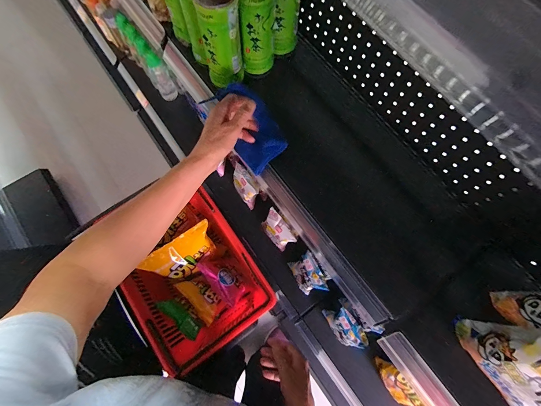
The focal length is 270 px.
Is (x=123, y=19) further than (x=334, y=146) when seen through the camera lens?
Yes

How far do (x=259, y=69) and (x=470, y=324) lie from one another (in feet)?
1.874

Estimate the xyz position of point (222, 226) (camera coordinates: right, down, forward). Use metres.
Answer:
(-0.140, 0.068, 0.780)

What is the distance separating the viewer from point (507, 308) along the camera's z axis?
0.412 meters

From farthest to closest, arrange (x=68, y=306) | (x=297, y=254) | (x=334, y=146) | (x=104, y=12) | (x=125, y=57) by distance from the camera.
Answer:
1. (x=125, y=57)
2. (x=104, y=12)
3. (x=297, y=254)
4. (x=334, y=146)
5. (x=68, y=306)

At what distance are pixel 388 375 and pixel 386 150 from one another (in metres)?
0.736

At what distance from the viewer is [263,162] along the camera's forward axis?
49.0 centimetres

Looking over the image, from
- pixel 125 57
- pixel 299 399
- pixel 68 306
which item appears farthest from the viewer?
pixel 125 57

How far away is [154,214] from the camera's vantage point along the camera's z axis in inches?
15.08

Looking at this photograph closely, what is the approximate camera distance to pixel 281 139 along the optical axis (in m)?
0.478

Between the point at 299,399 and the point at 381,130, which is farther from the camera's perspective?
the point at 381,130

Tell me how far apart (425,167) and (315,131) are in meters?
0.230

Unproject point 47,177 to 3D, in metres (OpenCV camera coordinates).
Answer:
(-1.227, -0.138, 1.481)

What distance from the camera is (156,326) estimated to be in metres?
0.721

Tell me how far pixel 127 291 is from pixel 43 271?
1.473 ft

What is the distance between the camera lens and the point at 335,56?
21.68 inches

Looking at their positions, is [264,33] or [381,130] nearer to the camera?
[264,33]

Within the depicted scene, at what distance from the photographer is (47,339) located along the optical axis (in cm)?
24.7

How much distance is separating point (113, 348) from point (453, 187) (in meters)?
0.980

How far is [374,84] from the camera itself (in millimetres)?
510

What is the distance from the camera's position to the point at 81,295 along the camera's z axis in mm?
320

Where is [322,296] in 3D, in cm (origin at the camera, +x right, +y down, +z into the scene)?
(18.6, 33.4, 95.8)

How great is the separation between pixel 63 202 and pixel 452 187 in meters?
1.926
